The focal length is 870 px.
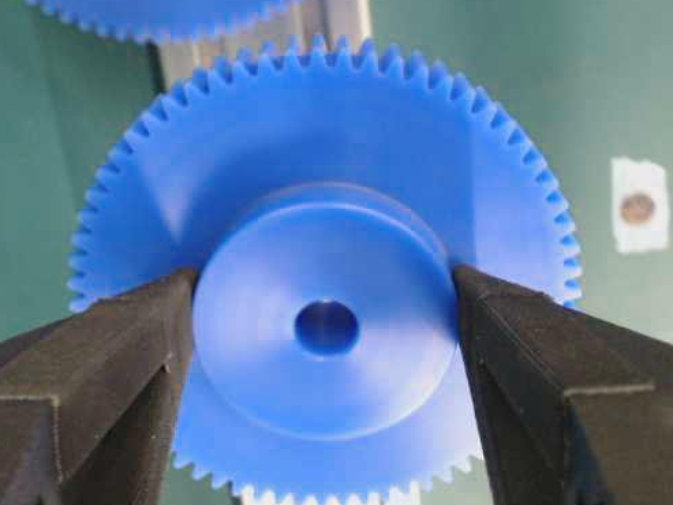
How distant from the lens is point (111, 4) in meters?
0.23

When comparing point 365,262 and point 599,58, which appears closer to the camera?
point 365,262

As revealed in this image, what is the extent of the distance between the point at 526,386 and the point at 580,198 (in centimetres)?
19.5

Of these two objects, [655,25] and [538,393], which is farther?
[655,25]

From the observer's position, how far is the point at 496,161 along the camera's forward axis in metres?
0.16

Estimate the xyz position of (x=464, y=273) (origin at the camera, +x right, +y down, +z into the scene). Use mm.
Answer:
(23, 4, 155)

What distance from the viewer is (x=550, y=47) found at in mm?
275

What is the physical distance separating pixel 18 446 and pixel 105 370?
0.02m

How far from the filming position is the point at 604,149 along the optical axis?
0.939 ft

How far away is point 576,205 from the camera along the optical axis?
29.4 cm

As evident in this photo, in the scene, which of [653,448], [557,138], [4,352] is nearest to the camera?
[653,448]

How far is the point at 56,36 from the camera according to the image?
0.28 metres

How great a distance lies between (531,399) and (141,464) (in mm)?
60

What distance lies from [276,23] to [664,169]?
13.8 cm

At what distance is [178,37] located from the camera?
0.23 meters

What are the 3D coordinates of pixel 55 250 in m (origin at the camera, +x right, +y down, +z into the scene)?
(-0.099, -0.001, 0.308)

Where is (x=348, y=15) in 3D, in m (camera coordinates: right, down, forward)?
(0.003, -0.067, 0.246)

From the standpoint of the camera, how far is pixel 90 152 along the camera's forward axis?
295 mm

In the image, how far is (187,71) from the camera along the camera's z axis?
25.7 centimetres

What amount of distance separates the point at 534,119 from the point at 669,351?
185 mm

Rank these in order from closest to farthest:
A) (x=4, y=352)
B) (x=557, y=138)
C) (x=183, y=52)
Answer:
(x=4, y=352), (x=183, y=52), (x=557, y=138)

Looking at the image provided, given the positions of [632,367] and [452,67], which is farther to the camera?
[452,67]

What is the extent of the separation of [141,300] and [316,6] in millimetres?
133
